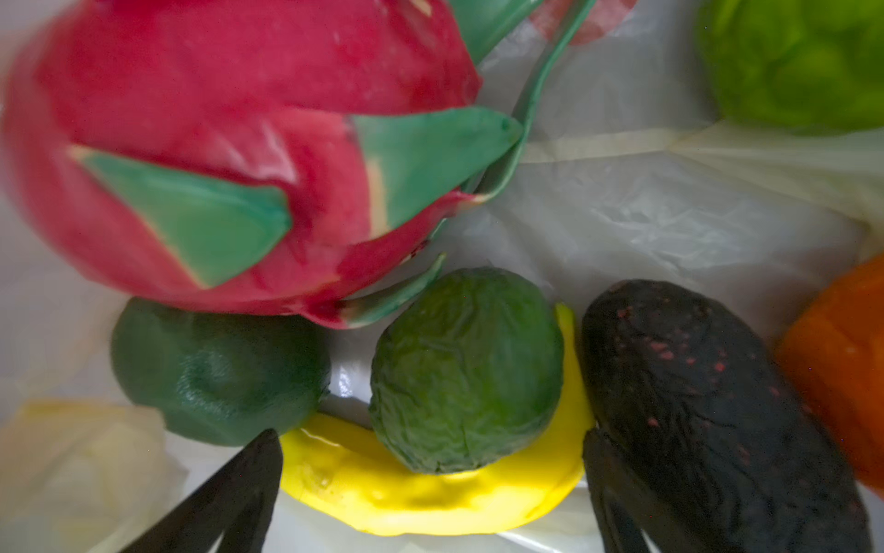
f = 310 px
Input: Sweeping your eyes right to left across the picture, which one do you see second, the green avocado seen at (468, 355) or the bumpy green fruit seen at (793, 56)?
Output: the green avocado
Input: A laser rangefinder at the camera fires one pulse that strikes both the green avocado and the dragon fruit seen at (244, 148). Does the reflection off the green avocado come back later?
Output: yes
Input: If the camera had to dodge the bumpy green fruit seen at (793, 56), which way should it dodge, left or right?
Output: left
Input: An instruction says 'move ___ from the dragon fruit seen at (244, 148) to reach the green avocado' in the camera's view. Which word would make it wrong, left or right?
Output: left
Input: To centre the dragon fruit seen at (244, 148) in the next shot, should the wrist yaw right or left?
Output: left
